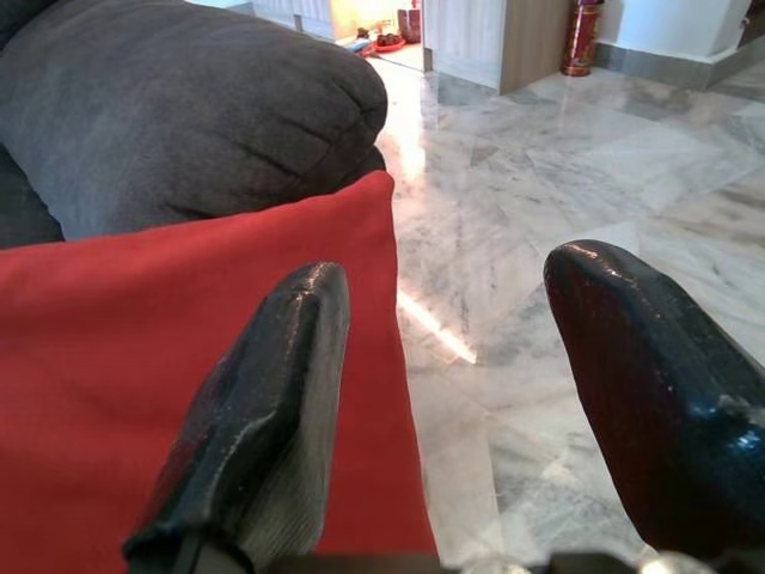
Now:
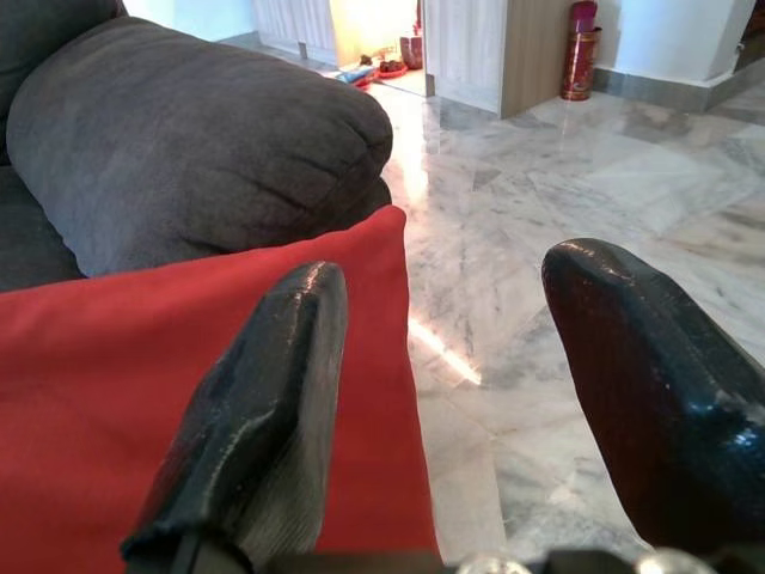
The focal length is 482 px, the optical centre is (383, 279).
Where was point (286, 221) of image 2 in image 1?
[276, 188]
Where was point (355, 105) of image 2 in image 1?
[349, 68]
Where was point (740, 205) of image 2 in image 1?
[739, 183]
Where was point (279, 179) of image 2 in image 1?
[269, 144]
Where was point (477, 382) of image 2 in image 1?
[472, 359]
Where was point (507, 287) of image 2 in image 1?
[503, 265]
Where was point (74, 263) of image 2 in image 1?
[59, 233]
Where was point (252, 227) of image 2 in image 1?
[242, 194]
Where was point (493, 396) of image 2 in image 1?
[487, 373]
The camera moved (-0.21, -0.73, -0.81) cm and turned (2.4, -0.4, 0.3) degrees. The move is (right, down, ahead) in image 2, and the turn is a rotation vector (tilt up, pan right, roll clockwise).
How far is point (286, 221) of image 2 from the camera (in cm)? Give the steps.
In image 1: (276, 188)
Lens distortion: small
Without the rotation = (276, 188) rotated by (-2.4, 0.4, -0.3) degrees = (280, 209)
Disparity in y = 209 - 221 = -12 px
Pixels from centre = 209 - 279 = -70 px
Depth = (focal length * move down - pixels from centre * move ahead) / disparity = (482 * (-0.73) - (-70) * (-0.81)) / (-12) = (-351.86 - 56.7) / (-12) = -408.56 / (-12) = 34.0 cm
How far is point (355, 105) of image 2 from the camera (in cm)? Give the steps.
In image 1: (349, 68)
Lens distortion: small
Without the rotation = (349, 68) rotated by (-2.4, 0.4, -0.3) degrees = (352, 92)
Disparity in y = 92 - 105 = -13 px
Pixels from centre = 92 - 279 = -187 px
Depth = (focal length * move down - pixels from centre * move ahead) / disparity = (482 * (-0.73) - (-187) * (-0.81)) / (-13) = (-351.86 - 151.47) / (-13) = -503.33 / (-13) = 38.7 cm
